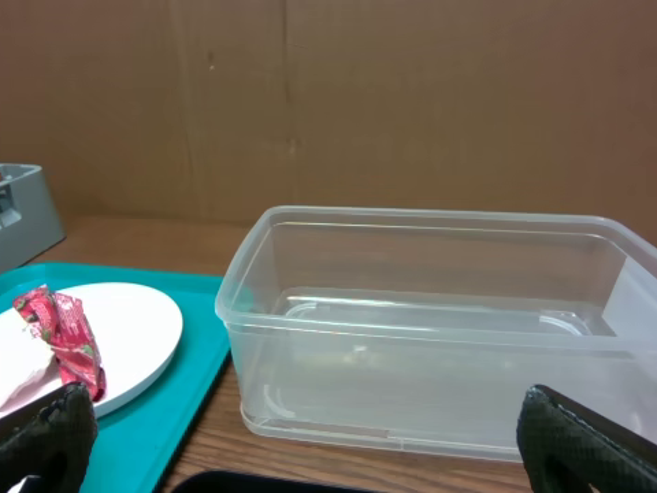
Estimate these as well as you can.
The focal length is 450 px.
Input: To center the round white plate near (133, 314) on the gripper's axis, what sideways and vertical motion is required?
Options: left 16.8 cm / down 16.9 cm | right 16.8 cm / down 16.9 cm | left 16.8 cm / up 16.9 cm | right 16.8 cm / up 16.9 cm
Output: left 16.8 cm / down 16.9 cm
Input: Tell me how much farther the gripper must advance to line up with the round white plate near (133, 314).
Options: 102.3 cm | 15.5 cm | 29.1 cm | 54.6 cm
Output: 29.1 cm
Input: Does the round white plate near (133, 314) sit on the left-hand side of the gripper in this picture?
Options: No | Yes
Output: Yes
